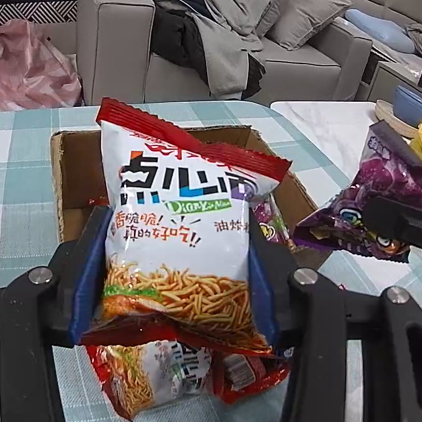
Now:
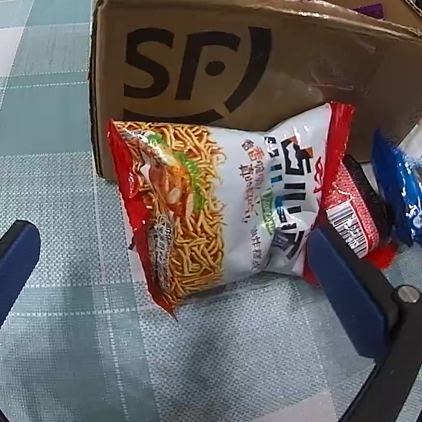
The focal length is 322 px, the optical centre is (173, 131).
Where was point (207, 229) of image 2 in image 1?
[141, 384]
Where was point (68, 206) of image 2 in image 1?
[59, 360]
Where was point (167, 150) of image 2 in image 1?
[114, 348]
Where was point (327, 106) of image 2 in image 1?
hidden
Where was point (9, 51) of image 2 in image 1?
out of view
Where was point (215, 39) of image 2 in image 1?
hidden
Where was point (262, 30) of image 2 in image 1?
hidden
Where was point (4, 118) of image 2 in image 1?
hidden
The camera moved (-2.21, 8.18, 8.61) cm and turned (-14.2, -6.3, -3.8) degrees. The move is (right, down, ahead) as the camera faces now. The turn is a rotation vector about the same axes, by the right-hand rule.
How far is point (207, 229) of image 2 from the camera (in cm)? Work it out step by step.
Match in image 1: (141, 384)
Lens distortion: too large to triangulate
Estimated depth ≈ 10.8 cm
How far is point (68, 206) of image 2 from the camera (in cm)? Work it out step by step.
Match in image 1: (59, 360)
Lens distortion: too large to triangulate
Estimated depth ≈ 15.2 cm
